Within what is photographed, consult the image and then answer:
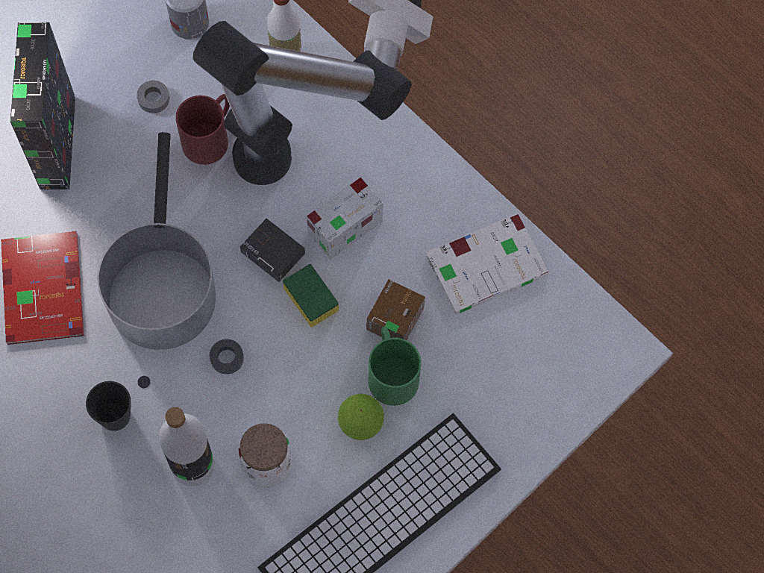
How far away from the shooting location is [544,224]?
3.97 m

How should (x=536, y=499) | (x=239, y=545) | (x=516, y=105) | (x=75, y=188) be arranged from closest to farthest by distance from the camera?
(x=239, y=545) < (x=75, y=188) < (x=536, y=499) < (x=516, y=105)

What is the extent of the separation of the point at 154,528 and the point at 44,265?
0.53 meters

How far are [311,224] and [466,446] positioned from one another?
48.5cm

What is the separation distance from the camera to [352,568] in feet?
9.10

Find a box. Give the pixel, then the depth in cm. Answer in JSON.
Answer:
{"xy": [272, 250], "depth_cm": 296.4}

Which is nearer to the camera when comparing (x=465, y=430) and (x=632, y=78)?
(x=465, y=430)

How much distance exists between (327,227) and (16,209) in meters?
0.59

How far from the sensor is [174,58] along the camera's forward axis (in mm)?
3134

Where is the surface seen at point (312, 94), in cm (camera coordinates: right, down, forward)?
(-13.1, -36.5, 311.0)

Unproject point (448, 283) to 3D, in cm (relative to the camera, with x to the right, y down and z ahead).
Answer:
(12.1, -0.6, 296.0)

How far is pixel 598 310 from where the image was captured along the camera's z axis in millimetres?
2962

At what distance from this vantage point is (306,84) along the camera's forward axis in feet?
8.86

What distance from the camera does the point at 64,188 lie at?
3.03 metres

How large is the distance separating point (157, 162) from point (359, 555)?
779 mm

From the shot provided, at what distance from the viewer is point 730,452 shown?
3775 mm

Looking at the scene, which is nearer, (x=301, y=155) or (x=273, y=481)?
(x=273, y=481)

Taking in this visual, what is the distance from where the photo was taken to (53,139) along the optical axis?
287.0 cm
